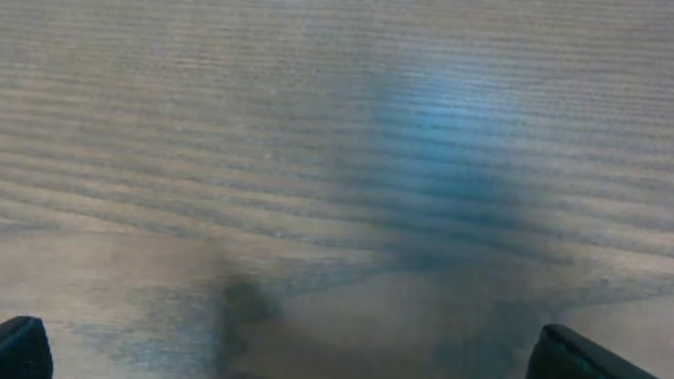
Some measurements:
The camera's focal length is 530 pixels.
(1) So is the surface at <639, 212> further from the camera than 0.1 metres, would you say? True or false?
Solution: true
(2) how far apart the surface at <529, 102> and the surface at <619, 83>
Reply in plain English.
Solution: ~0.038 metres
(3) Let me know the depth of the surface at <529, 102>. Reply in plain English.
Solution: Depth: 0.215 metres.
(4) What is the true 3D distance from the surface at <529, 160> to the surface at <639, 212>? Reply in plain English.
Solution: Roughly 0.040 metres.
